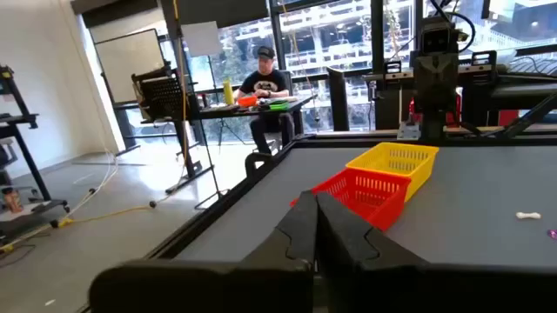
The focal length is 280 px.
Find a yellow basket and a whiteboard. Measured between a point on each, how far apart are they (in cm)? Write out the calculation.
Yellow basket: pixel (397, 159), depth: about 57.3 cm
Whiteboard: pixel (130, 55), depth: about 295.9 cm
Gap in the image plane: about 213.3 cm
Depth gap = 295.9 - 57.3 = 238.6 cm
Total distance = sqrt(gap in the image plane^2 + depth gap^2) = sqrt(213.3^2 + 238.6^2) = 320.0 cm
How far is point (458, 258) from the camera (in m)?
0.328
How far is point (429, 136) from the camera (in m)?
0.684
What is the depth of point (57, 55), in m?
3.630
